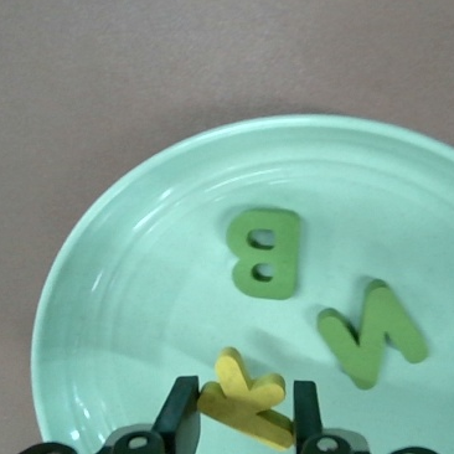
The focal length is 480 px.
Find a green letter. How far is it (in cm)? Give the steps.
Position in the image: (263, 236)
Endpoints: (259, 296), (264, 210)
Size in pixels = √((264 - 259)² + (296 - 210)²) = 86 px
True size ≈ 3.1 cm
Depth = focal length × true size / size in pixels = 480 × 3.1 / 86 = 17.3 cm
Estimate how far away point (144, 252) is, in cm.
17.7
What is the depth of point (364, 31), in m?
0.16
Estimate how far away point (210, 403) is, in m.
0.15
